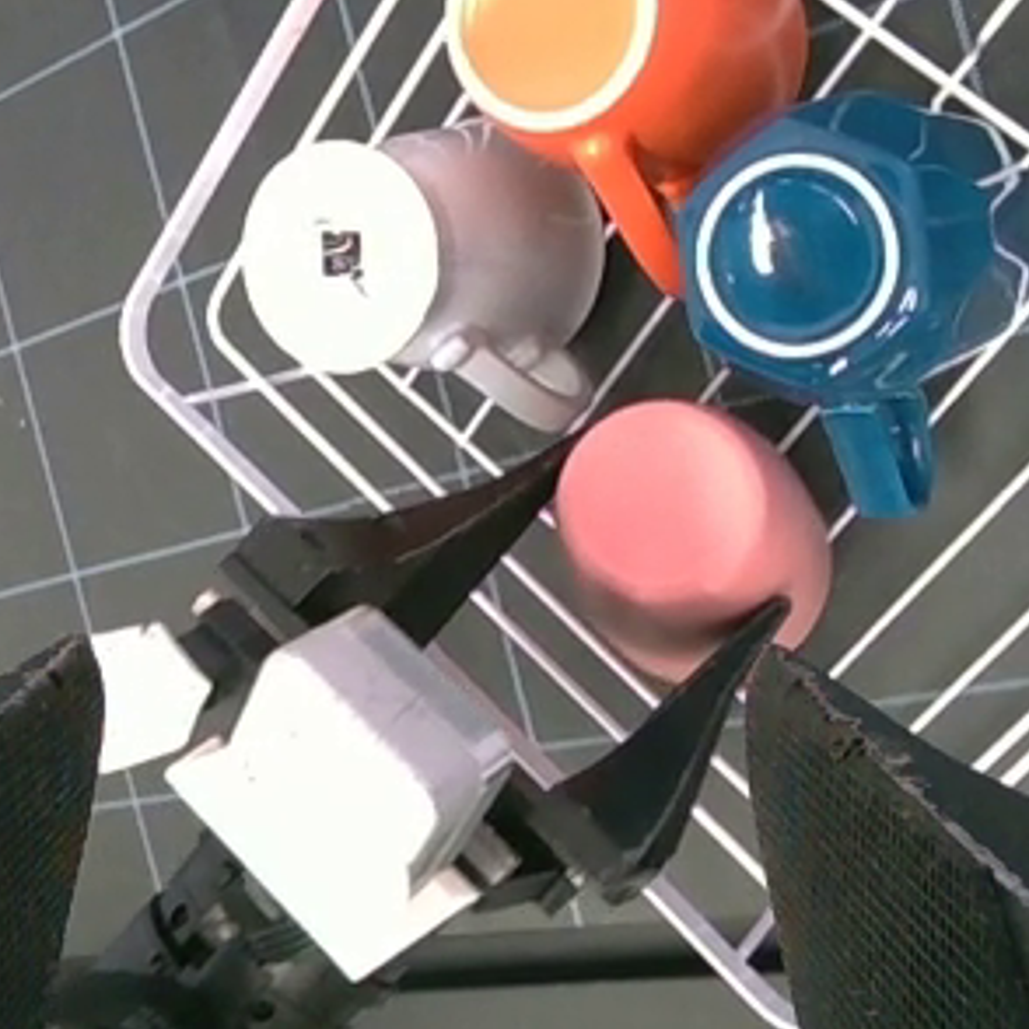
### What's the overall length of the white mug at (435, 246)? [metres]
~0.115m

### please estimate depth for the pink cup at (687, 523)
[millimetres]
~346mm

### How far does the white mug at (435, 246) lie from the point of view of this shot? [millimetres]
~379mm

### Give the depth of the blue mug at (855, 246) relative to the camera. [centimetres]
~30.9cm

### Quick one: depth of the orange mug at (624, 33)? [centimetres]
~33.6cm

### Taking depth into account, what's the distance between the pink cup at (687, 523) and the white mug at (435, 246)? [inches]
~4.1in

